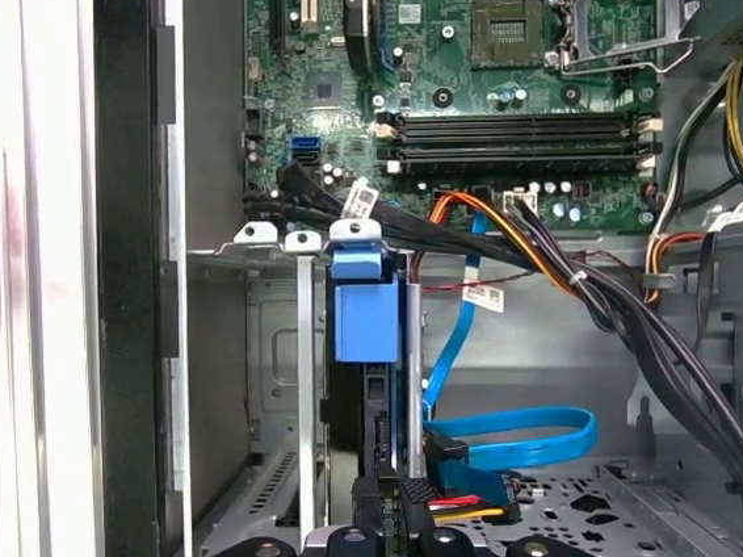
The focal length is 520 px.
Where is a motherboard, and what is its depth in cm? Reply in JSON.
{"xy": [425, 88], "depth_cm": 31.3}
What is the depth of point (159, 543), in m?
0.168
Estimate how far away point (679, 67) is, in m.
0.299
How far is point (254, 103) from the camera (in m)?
0.317
